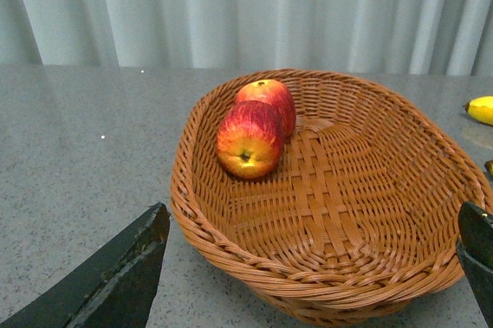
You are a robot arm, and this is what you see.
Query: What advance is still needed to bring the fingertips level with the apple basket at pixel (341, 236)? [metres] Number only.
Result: 0.12
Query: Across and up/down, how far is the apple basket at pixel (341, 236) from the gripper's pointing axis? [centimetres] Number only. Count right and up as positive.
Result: (4, -14)
